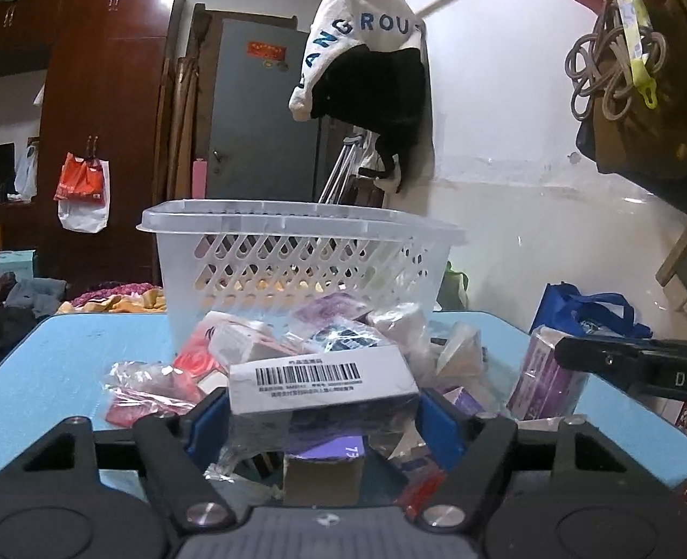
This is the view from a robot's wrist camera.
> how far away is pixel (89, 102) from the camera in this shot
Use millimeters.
1840 mm
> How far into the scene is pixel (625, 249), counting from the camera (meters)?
0.655 m
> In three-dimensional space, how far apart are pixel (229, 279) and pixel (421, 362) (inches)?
6.2 in
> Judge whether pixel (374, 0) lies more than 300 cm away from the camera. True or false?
false
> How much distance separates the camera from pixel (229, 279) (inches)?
11.9 in
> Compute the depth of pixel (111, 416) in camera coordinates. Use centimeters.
16.9 cm
